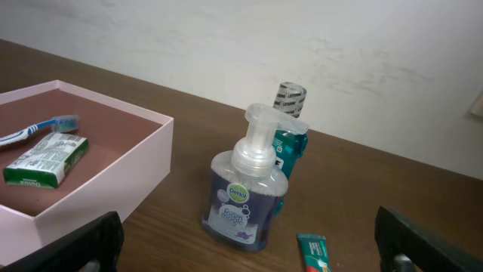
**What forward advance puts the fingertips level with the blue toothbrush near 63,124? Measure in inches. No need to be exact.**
10

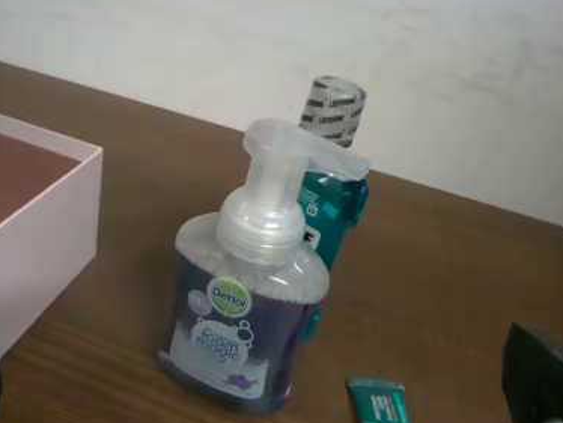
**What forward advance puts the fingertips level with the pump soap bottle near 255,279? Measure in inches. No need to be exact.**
5

